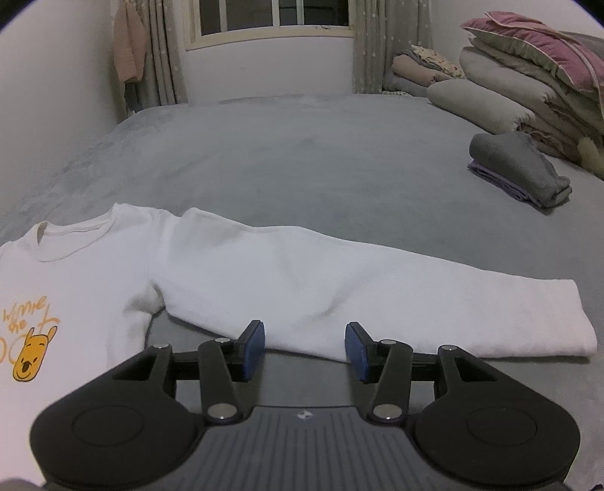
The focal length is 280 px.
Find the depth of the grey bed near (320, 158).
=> 414 mm
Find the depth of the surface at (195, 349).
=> 160 mm
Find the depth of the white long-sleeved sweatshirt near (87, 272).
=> 213 mm
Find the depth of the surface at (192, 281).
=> 192 mm
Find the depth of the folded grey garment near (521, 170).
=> 311 mm
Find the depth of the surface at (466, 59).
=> 786 mm
